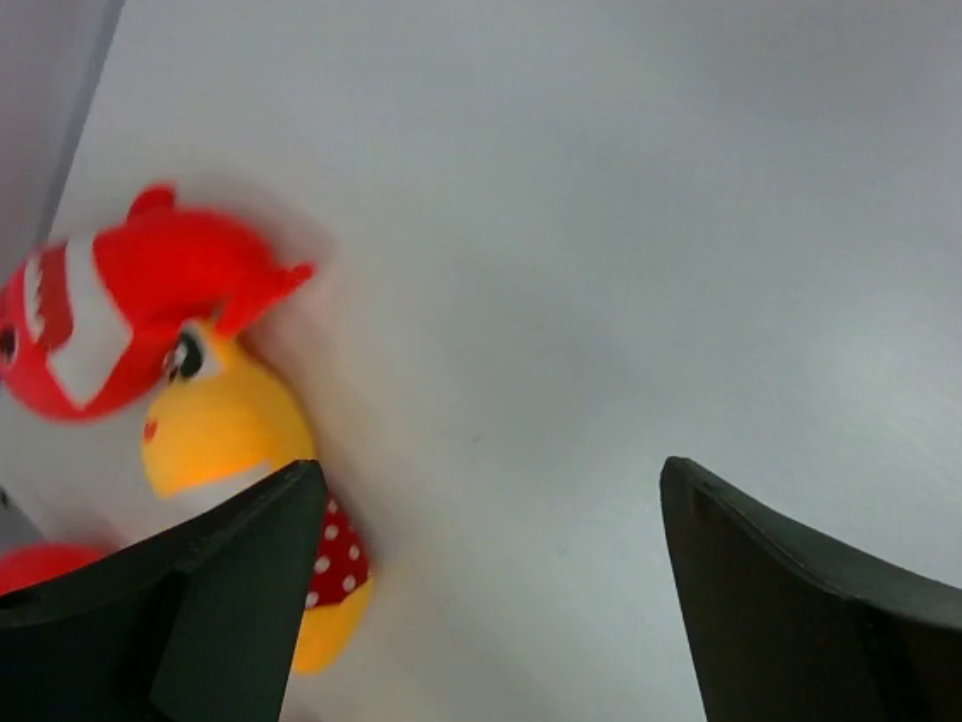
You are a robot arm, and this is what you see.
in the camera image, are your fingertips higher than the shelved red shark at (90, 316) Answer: no
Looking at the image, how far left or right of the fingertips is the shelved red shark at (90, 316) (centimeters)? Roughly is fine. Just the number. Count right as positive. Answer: -23
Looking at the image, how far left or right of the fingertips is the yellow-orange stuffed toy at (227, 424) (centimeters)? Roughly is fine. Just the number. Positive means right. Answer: -14
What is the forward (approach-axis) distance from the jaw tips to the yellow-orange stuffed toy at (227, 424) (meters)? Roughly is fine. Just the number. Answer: 0.14
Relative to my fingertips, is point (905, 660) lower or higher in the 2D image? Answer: lower
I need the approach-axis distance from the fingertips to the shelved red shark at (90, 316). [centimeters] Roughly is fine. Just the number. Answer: 19
